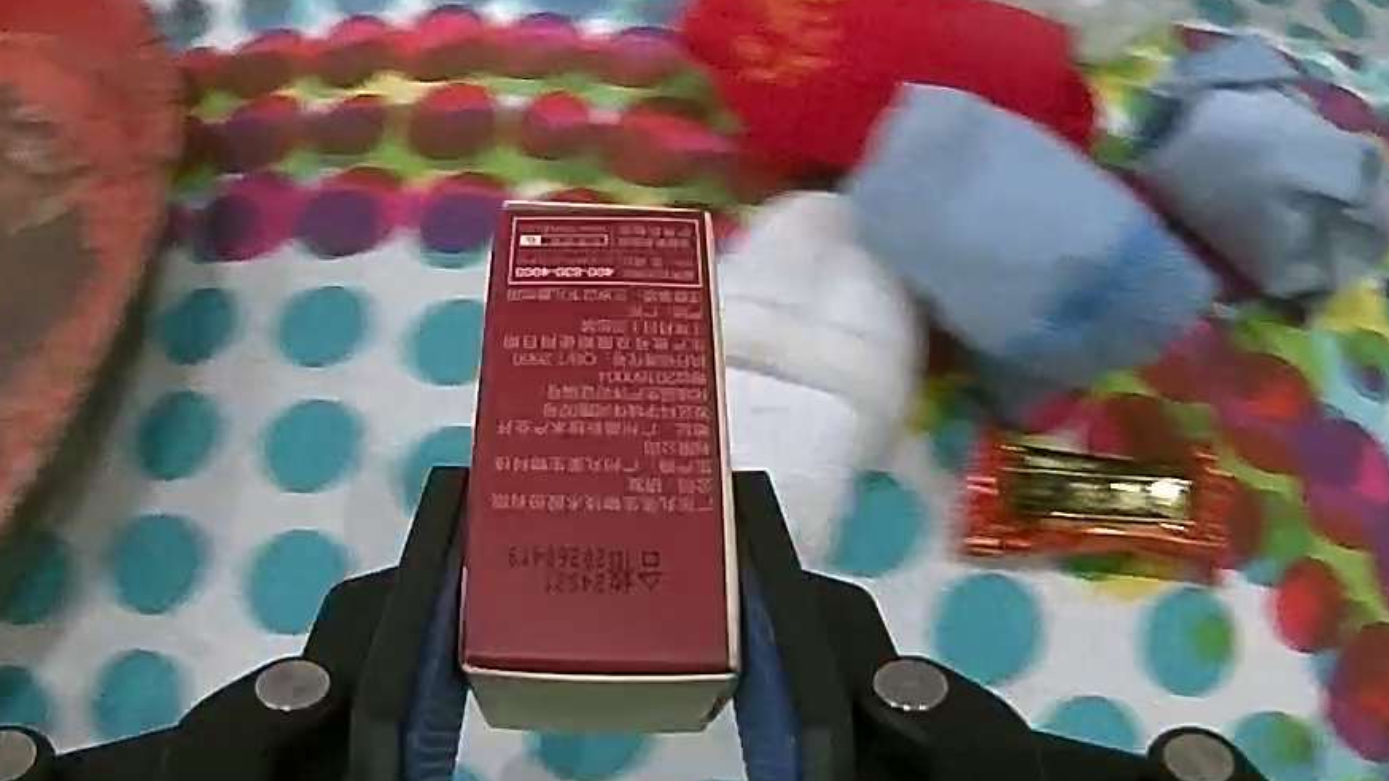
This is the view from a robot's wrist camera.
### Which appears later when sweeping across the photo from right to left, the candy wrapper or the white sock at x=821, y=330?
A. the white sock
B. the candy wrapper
A

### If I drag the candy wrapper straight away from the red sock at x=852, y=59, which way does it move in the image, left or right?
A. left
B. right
B

